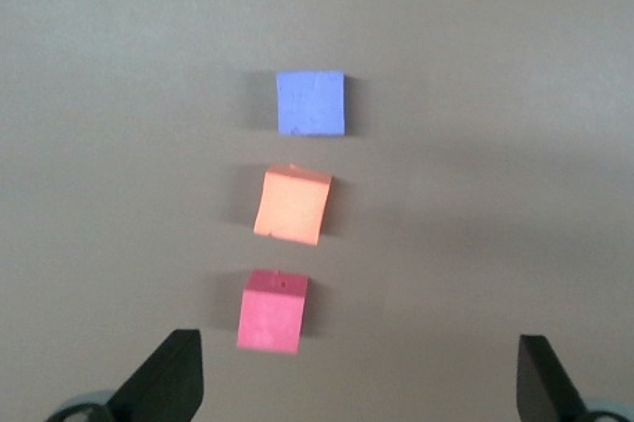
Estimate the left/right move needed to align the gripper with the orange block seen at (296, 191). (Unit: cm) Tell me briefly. From here, 8.3 cm to the left.
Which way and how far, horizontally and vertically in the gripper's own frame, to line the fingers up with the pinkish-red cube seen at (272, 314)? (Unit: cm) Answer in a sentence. Move the gripper 11.1 cm to the left and 11.9 cm down.
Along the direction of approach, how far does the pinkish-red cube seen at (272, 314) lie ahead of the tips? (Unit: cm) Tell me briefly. Roughly 35.3 cm ahead of the tips.
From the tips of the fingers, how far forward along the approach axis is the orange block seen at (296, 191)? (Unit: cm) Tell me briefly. About 34.8 cm along the axis.
